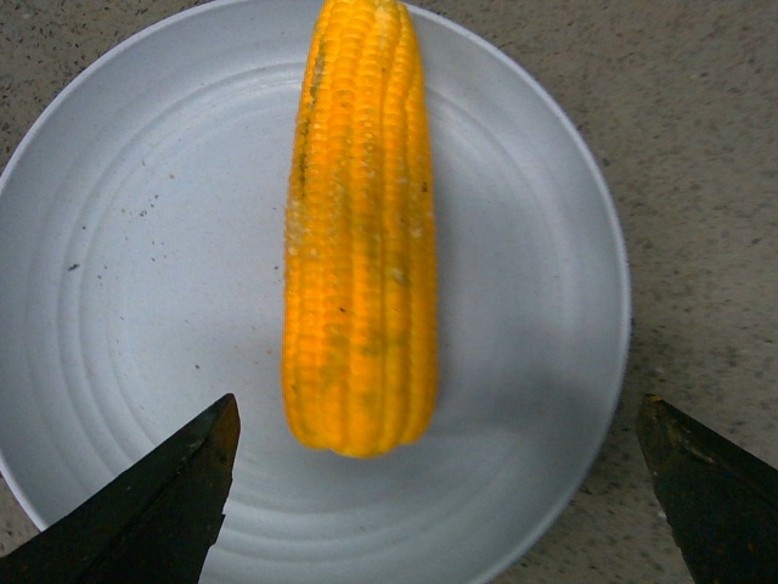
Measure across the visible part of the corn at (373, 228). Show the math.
Real span ~ 4.6 cm
Edges: (286, 228), (433, 228)
Apparent span = 433 - 286 = 147 px
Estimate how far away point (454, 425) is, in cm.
17.7
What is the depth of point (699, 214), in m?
0.198
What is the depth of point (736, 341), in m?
0.190
